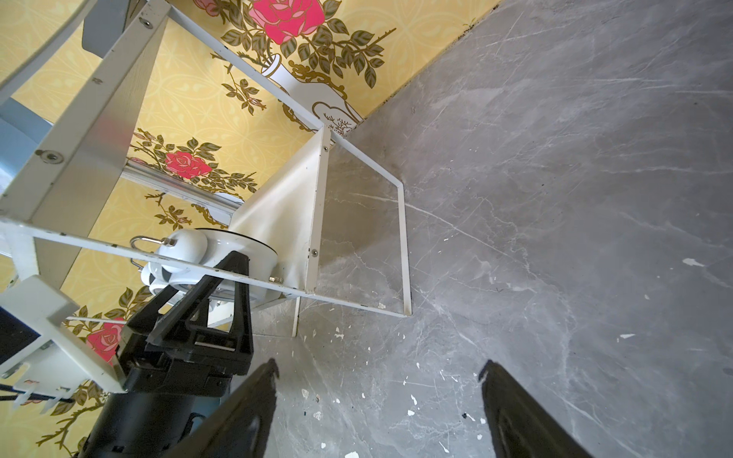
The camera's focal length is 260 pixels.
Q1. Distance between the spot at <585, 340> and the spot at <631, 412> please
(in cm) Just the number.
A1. 4.9

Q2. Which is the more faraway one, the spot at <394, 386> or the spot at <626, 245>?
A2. spot at <394, 386>

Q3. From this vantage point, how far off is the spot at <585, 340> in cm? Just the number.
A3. 22.0

